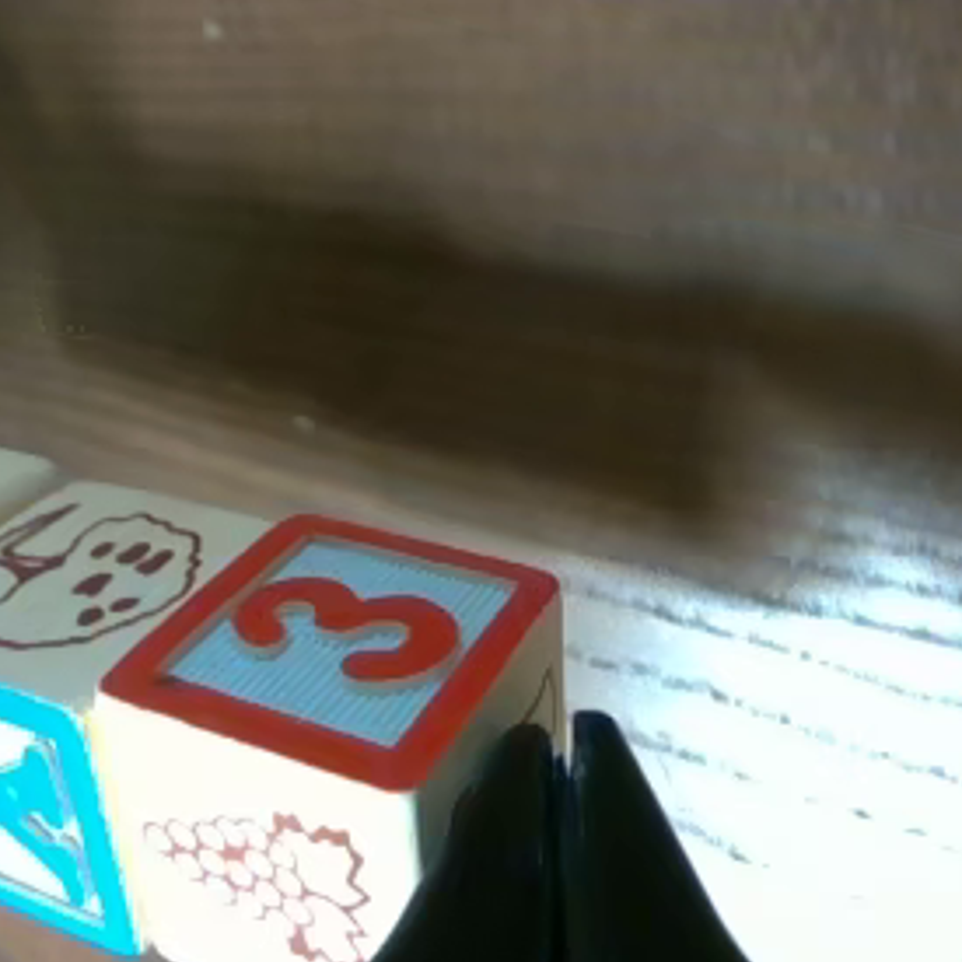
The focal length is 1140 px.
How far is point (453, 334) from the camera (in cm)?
15.0
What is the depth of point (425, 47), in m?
0.15
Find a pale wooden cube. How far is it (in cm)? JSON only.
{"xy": [309, 704], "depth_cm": 9.1}
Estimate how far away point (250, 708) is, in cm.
9.1
